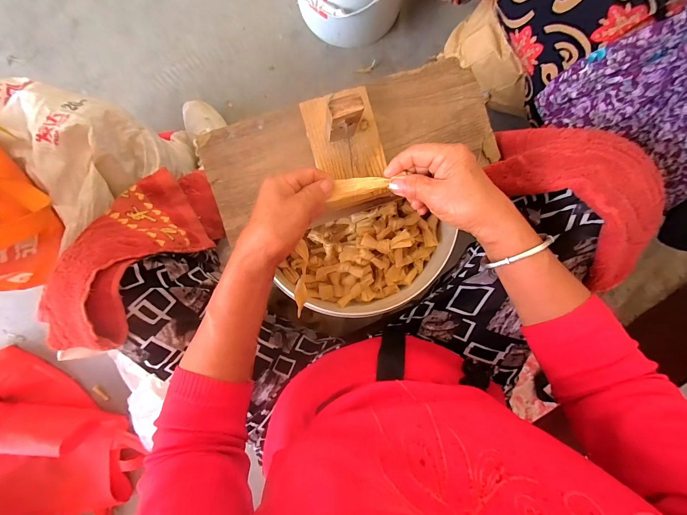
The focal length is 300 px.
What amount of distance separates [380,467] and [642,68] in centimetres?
50.8

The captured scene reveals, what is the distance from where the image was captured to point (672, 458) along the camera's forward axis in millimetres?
197

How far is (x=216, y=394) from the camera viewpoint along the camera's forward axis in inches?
11.17

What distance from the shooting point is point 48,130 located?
0.381 m

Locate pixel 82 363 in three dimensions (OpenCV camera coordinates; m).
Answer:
(-0.611, 0.248, 0.703)

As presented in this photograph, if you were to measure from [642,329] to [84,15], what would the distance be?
163.2 centimetres

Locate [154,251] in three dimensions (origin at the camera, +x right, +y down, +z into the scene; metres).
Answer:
(-0.239, -0.008, 0.378)

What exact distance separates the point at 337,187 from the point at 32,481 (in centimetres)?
99.8

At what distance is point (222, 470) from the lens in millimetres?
258

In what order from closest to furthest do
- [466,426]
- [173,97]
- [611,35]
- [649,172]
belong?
[466,426] < [649,172] < [611,35] < [173,97]

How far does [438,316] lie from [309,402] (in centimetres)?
20.6

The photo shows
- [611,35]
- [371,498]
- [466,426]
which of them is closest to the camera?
[371,498]

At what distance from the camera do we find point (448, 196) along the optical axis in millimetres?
281

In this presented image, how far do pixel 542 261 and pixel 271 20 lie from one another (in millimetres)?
820

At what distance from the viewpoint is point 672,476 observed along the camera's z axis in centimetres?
18.9

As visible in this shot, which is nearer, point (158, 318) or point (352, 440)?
point (352, 440)

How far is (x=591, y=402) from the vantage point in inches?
10.32

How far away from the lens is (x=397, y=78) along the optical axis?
0.411m

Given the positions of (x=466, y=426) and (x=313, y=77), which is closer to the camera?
(x=466, y=426)

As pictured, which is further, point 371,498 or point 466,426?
point 466,426

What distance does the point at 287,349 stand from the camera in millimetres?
456

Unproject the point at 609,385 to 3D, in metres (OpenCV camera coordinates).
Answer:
(0.229, 0.111, 0.258)

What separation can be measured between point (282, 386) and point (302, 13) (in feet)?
2.719
